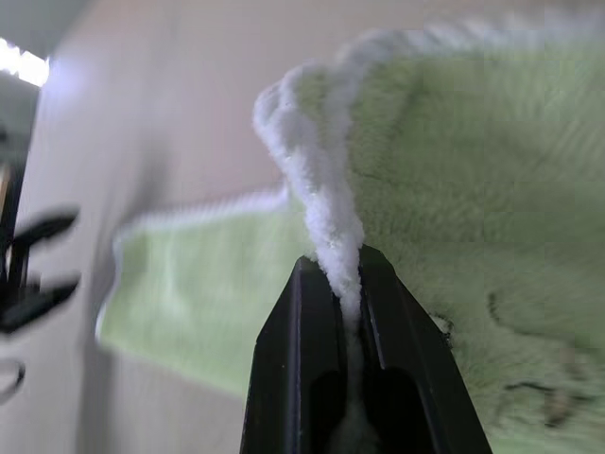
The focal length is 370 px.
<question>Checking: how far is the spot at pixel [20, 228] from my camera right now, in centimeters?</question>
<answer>About 31.6 centimeters.</answer>
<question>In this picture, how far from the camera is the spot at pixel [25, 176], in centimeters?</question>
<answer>Roughly 69.3 centimeters.</answer>
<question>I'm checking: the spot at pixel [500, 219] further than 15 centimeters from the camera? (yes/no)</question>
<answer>no</answer>
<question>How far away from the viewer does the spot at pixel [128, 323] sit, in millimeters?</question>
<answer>I'd estimate 309 millimeters.</answer>
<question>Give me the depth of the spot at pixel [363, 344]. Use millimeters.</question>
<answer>The depth is 67 millimeters.</answer>
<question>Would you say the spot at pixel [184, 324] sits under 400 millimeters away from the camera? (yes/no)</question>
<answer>yes</answer>
